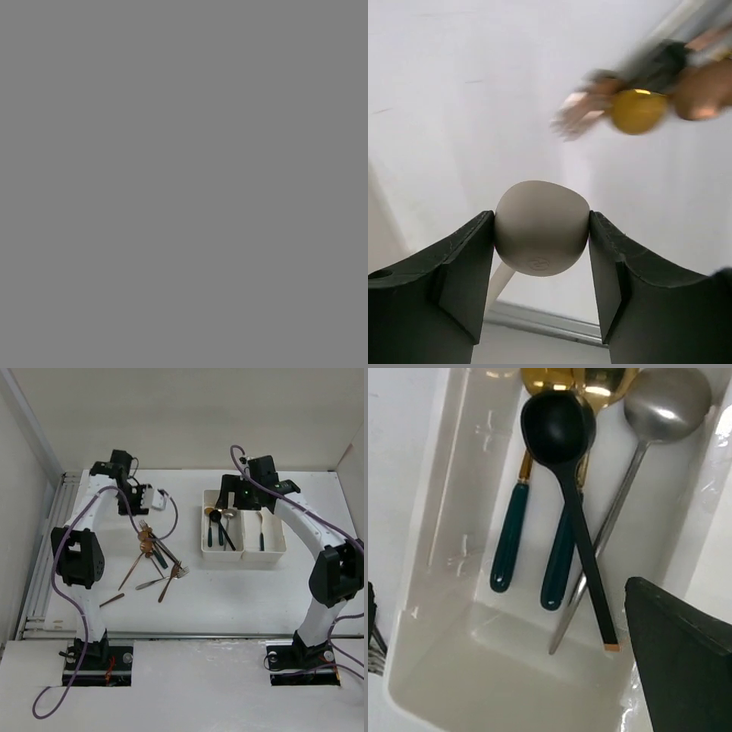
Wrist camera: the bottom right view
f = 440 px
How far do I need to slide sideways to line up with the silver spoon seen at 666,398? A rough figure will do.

That's 0.10 meters to the right.

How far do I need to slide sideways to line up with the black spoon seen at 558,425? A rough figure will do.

That's 0.03 meters to the right.

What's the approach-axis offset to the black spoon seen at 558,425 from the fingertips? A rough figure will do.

0.13 meters more.

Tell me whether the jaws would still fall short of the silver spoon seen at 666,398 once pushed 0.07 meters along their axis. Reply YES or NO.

YES

